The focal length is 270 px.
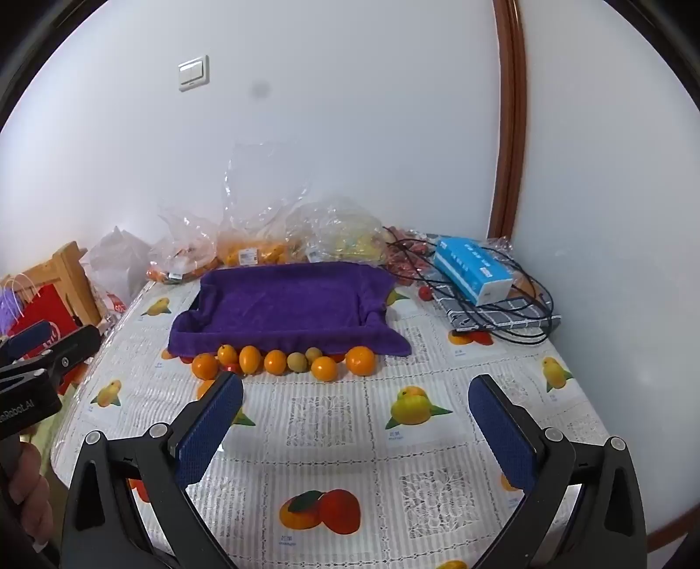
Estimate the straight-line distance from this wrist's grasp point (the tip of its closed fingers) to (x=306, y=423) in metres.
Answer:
0.211

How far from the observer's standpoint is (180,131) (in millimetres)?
489

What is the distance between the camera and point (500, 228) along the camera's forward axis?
65.9cm

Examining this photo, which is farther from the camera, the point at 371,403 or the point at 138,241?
the point at 138,241

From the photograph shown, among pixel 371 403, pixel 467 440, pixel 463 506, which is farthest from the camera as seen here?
pixel 371 403

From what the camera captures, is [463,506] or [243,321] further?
[243,321]

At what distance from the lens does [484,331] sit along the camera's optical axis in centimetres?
41.6

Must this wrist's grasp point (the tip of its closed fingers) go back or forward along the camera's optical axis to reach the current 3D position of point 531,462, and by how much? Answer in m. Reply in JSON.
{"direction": "back", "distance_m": 0.074}

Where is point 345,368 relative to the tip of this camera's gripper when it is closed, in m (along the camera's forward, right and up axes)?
(0.240, -0.015, -0.063)

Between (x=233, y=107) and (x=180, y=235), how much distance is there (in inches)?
13.17

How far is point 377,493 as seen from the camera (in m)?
0.225

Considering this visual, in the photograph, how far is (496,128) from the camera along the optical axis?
21.03 inches

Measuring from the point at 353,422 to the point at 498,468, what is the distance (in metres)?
0.186

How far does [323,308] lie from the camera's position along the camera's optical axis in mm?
473

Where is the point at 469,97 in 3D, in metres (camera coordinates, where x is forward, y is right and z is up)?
(0.490, 0.286, 0.502)

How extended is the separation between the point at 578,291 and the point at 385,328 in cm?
40.7

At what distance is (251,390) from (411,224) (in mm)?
567

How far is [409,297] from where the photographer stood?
49.7 cm

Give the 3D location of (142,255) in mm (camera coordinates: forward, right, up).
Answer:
(623, -647, 130)

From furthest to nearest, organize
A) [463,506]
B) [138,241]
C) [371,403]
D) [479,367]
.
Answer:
[138,241] → [479,367] → [371,403] → [463,506]

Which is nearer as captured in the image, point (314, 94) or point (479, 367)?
point (479, 367)

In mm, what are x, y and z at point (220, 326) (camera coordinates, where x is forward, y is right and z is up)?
(431, -237, -51)

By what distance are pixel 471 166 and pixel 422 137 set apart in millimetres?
155

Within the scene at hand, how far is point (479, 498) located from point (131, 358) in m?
0.575

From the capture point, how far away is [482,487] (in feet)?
0.708

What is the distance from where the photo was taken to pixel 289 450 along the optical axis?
26.3cm

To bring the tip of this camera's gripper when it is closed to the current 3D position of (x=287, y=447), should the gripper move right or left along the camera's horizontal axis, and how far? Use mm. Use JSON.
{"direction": "left", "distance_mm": 78}
